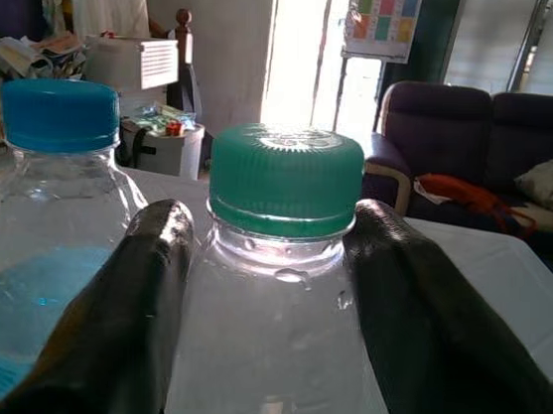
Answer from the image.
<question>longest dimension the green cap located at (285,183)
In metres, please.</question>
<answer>0.032</answer>
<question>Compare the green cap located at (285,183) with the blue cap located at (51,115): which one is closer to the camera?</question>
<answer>green cap</answer>
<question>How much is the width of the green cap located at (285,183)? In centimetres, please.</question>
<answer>2.2</answer>
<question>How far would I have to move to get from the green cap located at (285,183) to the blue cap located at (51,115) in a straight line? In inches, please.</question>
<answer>3.3</answer>
